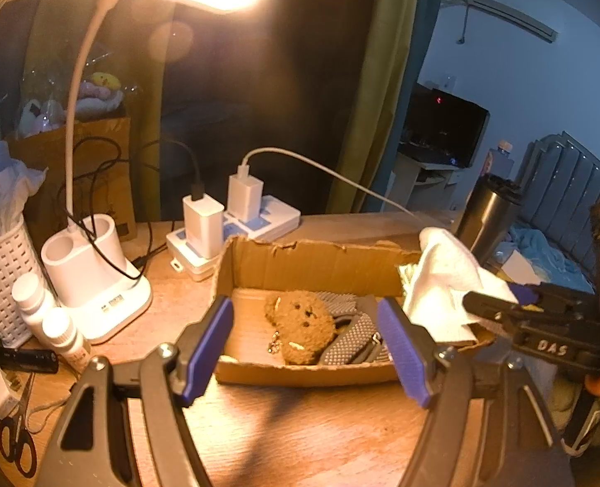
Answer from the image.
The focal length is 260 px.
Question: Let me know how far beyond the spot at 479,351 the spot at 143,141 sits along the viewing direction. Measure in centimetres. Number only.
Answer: 12.3

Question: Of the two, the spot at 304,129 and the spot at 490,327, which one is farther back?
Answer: spot at 304,129

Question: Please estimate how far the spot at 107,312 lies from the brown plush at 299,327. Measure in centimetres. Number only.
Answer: 18.9

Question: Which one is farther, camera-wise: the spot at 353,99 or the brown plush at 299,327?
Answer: spot at 353,99

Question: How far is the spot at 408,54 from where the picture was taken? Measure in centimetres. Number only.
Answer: 68.5

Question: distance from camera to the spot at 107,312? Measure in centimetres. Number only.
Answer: 19.0

